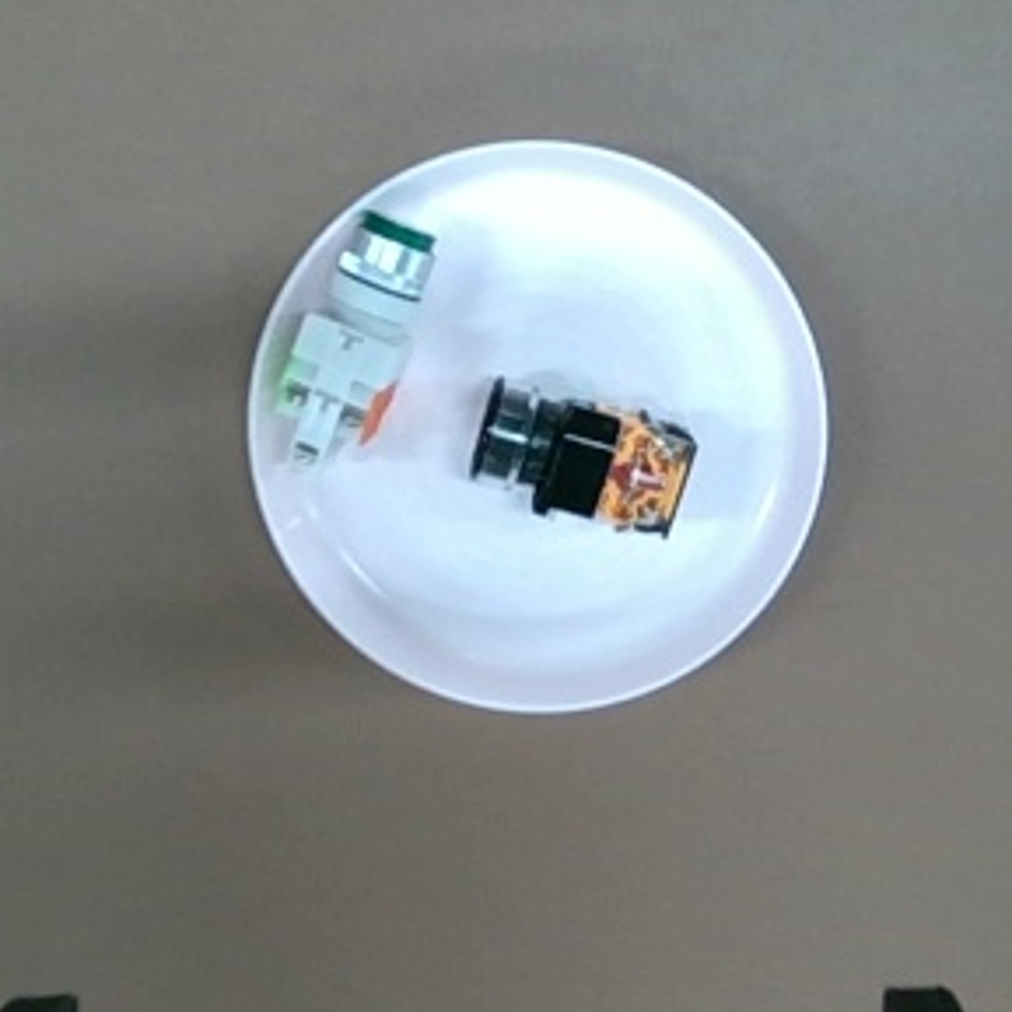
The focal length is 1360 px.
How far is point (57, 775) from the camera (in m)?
0.486
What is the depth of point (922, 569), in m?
0.462
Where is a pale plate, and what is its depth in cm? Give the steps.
Location: (590, 274)
Opposite edges: (250, 427), (824, 427)
Size in pixels = 824 − 250 = 574 px
Real size ≈ 18.5 cm
Distance = focal length × real size / size in pixels = 1360 × 18.5 / 574 = 43.8 cm
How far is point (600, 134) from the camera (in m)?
0.431
